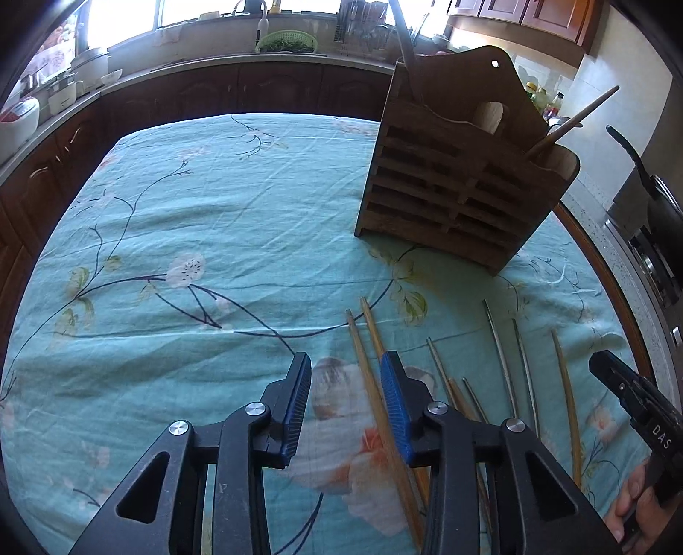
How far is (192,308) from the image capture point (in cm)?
16.6

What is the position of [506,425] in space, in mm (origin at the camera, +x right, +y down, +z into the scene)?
(51, 42, 66)

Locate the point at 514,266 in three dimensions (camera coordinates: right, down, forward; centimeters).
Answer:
(19.4, -2.8, 26.5)

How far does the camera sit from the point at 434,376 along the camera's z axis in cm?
17.4

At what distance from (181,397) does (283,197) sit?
0.20 meters

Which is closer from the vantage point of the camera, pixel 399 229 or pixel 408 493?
pixel 408 493

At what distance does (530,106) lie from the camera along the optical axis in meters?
0.15

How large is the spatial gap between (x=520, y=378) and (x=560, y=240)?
0.31 m

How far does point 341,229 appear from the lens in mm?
237

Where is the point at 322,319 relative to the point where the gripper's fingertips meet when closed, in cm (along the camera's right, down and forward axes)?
(-1.5, -1.6, 5.2)

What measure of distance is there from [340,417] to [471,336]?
0.12 meters

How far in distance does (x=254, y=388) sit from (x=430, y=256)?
0.19m

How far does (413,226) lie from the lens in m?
0.22

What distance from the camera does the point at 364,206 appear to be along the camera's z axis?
213mm

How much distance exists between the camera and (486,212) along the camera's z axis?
0.20 metres

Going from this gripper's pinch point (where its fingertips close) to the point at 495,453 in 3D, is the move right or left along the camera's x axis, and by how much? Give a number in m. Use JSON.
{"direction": "right", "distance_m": 0.048}

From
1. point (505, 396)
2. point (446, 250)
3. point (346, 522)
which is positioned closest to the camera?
point (346, 522)

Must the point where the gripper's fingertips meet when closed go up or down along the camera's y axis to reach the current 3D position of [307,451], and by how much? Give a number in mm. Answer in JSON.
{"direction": "down", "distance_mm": 55}

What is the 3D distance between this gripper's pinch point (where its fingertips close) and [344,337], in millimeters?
48

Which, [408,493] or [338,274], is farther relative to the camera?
[338,274]

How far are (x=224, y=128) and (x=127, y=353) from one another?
354 mm

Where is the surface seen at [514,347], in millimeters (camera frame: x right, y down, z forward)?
(149, 50, 201)

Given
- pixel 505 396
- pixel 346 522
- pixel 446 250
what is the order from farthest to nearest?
pixel 446 250
pixel 505 396
pixel 346 522

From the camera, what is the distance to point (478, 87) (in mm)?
151

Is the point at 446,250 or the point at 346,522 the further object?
the point at 446,250

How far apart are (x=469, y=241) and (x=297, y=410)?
208mm

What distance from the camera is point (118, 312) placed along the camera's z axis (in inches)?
5.84
